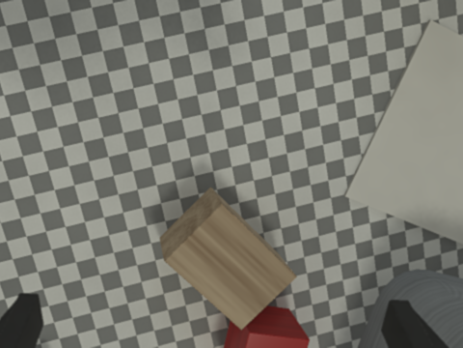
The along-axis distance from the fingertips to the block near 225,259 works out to 9.2 cm.
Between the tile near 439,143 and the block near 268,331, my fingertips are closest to the block.
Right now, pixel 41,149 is 14.9 cm from the gripper tips.
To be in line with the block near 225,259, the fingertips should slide 1.0 cm right.
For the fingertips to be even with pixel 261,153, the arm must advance 13.8 cm.
